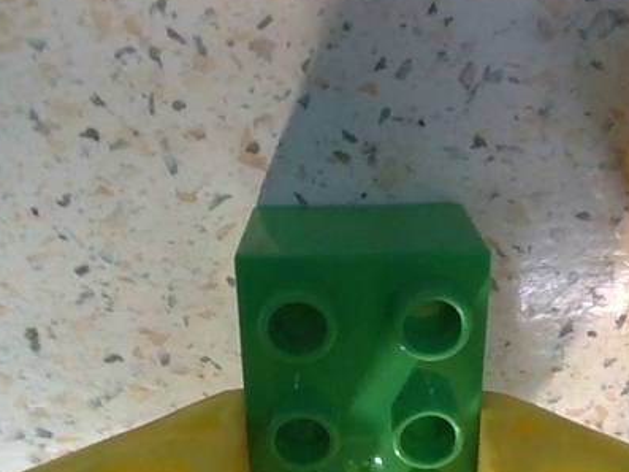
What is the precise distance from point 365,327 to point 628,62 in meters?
0.053

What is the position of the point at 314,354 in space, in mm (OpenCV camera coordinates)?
(0, 14, 77)

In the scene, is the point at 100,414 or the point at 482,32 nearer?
the point at 482,32

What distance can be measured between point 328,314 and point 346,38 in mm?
38

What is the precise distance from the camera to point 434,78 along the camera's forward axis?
3.35 inches

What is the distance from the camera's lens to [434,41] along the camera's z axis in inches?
3.28

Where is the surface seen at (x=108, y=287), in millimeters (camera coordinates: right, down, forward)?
(-32, 8, 98)

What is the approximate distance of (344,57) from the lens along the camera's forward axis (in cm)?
8.4

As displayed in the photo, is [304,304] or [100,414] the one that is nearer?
[304,304]

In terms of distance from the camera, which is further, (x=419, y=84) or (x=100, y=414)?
(x=100, y=414)

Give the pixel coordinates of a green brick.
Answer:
(363, 331)

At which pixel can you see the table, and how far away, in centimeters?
(86,62), 8.6 centimeters

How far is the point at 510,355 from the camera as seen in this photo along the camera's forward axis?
0.330 ft

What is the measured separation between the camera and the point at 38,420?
10.7 centimetres

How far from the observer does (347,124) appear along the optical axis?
8.8 centimetres

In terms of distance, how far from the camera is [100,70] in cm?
8.6

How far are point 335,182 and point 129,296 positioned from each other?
3.7 centimetres

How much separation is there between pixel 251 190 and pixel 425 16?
0.035 metres

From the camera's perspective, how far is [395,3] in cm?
8.2
